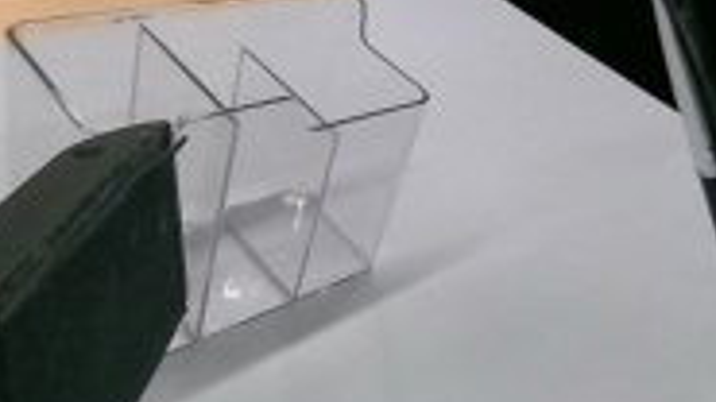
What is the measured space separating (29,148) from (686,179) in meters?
0.354

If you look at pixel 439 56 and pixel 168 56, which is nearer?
pixel 168 56

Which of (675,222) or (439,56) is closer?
(675,222)

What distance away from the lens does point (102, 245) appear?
0.080 meters

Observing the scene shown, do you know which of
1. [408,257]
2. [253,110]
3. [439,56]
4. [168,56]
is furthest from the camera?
[439,56]

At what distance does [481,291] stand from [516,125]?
0.144 metres

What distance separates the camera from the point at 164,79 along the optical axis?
265 millimetres

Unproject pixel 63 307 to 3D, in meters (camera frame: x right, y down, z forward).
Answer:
(-0.024, 0.009, 0.073)

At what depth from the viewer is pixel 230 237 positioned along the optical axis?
0.892 ft

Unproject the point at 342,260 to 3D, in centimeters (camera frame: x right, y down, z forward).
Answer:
(-0.5, 2.2, 32.6)

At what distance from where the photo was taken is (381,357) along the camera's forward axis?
1.029 ft

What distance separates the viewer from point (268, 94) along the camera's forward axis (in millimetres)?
299

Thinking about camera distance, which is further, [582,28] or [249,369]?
[582,28]

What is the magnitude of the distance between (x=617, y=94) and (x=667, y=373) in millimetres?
241

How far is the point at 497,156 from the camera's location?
43.7 centimetres

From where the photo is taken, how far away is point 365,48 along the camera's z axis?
31.5cm

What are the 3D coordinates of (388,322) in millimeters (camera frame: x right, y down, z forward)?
(13, 46, 328)

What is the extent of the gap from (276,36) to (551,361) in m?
0.165

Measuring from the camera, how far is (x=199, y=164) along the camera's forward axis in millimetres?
242

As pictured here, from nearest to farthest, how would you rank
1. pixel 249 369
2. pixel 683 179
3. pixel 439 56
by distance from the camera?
pixel 249 369 → pixel 683 179 → pixel 439 56

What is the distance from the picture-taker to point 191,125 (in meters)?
0.230

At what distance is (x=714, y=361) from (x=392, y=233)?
0.480ft

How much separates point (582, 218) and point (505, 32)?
0.656 feet
